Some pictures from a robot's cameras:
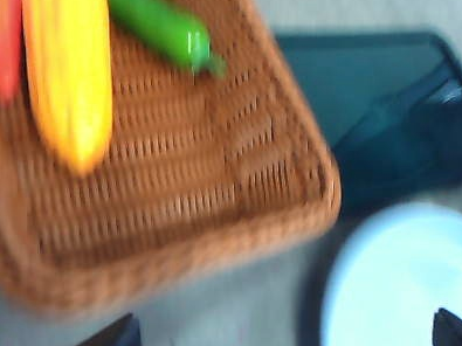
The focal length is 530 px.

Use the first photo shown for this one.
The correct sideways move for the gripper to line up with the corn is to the left.
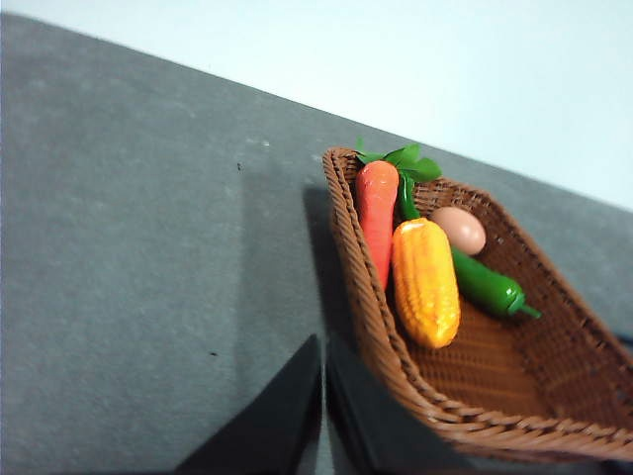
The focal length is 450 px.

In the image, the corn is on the right.
